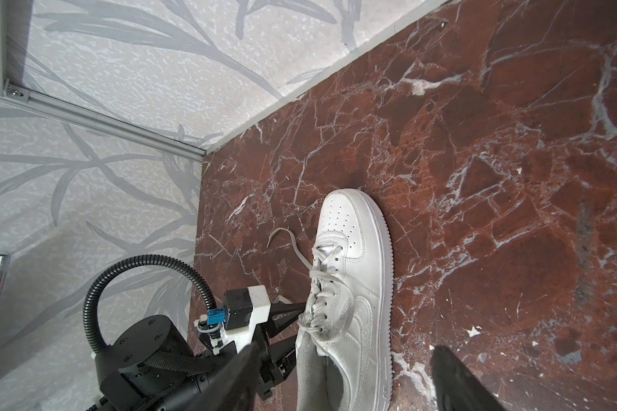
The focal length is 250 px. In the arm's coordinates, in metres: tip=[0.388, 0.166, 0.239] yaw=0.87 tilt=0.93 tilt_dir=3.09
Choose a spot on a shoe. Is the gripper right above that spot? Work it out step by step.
Shoe: at (344, 363)
Where the gripper would land: (473, 302)
Offset right in the image ≈ -0.107 m
Offset up in the image ≈ -0.054 m
Image right, in the arm's axes = (cos(yaw), sin(yaw)) = (cos(0.87), sin(0.87)) = (0.645, 0.764)
Image up, in the arm's axes = (-sin(yaw), cos(yaw)) = (-0.764, 0.645)
Move = offset right * image right + offset up * image up = -0.107 * (0.645, 0.764) + (-0.054) * (-0.764, 0.645) = (-0.028, -0.117) m
New position = tip + move = (0.388, 0.166) + (-0.028, -0.117) = (0.360, 0.049) m
Length of the move = sqrt((-0.028)^2 + (-0.117)^2) = 0.120 m
Lined up (within 0.02 m)? 0.120 >= 0.02, so no
